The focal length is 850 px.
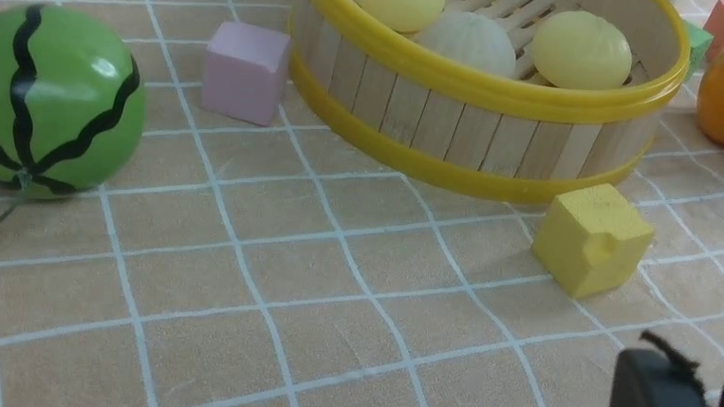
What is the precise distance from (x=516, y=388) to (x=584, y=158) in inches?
5.38

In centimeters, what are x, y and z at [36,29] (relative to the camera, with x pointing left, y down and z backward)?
(12.1, -6.5, -32.0)

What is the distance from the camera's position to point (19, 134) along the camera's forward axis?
1.035 ft

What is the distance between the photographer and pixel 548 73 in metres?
0.45

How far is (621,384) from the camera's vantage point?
0.11m

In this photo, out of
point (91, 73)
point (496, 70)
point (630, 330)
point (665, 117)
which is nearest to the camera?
point (91, 73)

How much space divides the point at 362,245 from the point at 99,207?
0.376 feet

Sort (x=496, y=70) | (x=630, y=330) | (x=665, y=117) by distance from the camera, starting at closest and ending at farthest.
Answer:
(x=630, y=330) → (x=496, y=70) → (x=665, y=117)

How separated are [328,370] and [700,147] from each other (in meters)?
0.31

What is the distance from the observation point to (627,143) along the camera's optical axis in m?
0.44

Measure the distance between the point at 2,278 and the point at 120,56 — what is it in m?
0.10

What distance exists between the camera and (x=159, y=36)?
471 mm

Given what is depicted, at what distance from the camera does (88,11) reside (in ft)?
1.55

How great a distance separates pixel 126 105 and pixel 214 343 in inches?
3.92

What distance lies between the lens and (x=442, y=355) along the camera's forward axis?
34.7 cm

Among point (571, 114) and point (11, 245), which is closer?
point (11, 245)

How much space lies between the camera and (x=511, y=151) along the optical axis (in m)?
0.41

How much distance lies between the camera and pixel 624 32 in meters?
0.52

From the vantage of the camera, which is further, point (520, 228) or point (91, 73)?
point (520, 228)

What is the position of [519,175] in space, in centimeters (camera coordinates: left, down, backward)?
(-7.8, -1.4, -42.3)

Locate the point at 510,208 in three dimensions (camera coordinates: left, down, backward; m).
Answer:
(-0.075, 0.002, -0.432)

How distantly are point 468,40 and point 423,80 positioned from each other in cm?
4.1
